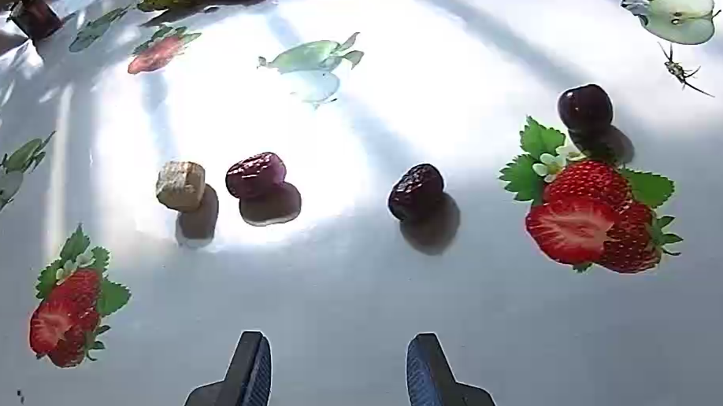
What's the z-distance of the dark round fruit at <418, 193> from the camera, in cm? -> Roughly 20.2 centimeters
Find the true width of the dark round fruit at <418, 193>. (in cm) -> Roughly 2.7 centimeters
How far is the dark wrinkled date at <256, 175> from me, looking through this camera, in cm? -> Roughly 23.4 centimeters
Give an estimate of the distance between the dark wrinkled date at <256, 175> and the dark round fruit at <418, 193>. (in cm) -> Roughly 8.1 centimeters
